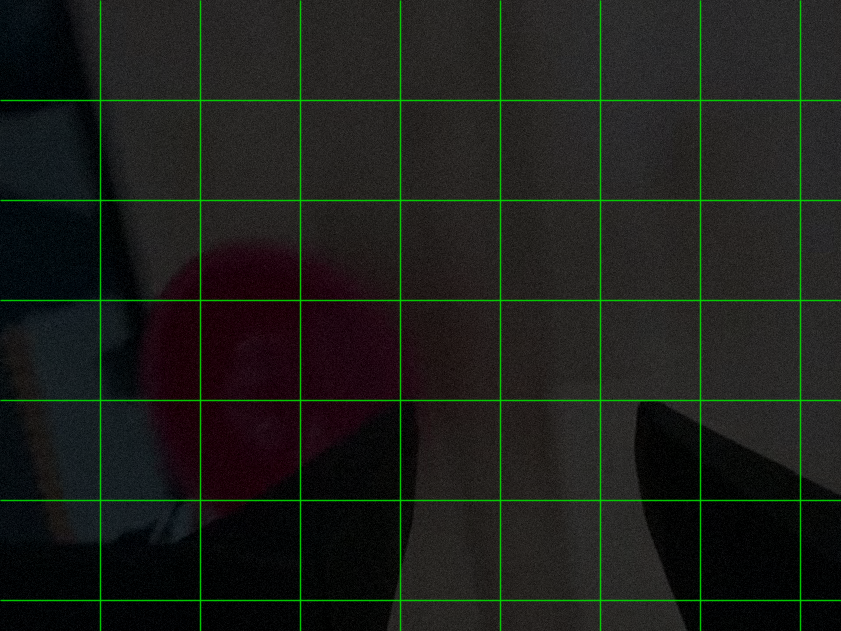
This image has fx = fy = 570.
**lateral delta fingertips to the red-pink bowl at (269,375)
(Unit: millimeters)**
105 mm to the left

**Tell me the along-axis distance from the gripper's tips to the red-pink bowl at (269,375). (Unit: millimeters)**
approx. 142 mm

